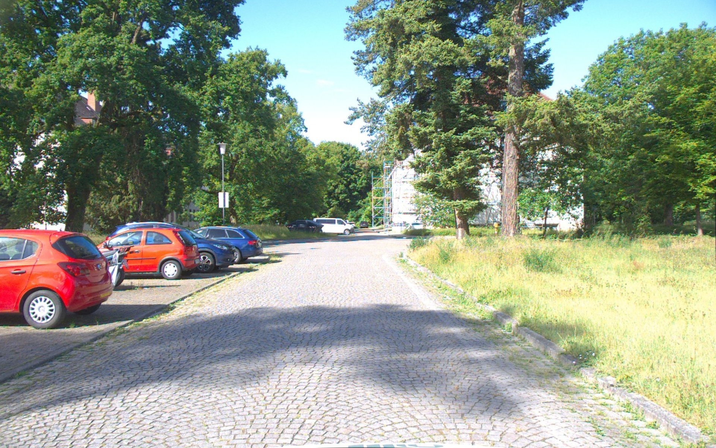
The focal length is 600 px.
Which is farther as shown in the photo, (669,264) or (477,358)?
(669,264)

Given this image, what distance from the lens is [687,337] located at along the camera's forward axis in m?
6.67

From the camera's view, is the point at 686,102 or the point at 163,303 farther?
the point at 686,102

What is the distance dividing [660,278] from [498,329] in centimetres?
620

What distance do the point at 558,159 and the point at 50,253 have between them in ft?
89.9

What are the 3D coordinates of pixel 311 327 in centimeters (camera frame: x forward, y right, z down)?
(877, -77, 149)

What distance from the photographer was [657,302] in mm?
10099

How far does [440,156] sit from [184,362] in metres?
25.5

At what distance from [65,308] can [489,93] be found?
29540 millimetres

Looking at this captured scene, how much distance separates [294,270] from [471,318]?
10.1 meters

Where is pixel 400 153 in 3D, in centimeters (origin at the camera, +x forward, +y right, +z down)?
(3328, 202, -352)

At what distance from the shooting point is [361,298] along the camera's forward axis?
12.0 meters

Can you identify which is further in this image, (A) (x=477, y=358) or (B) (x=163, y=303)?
(B) (x=163, y=303)

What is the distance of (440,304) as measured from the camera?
11668 millimetres

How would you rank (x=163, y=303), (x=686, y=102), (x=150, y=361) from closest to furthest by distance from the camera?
1. (x=150, y=361)
2. (x=163, y=303)
3. (x=686, y=102)

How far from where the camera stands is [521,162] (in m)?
37.1

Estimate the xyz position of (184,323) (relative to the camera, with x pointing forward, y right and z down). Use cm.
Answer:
(953, -285, 155)

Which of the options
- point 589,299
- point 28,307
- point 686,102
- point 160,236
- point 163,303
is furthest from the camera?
point 686,102

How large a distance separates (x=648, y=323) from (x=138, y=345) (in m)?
6.63

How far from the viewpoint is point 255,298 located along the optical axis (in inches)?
483

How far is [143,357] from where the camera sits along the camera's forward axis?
7.14m

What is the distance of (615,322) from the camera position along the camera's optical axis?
24.2 feet

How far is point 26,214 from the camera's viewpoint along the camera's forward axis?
37739mm
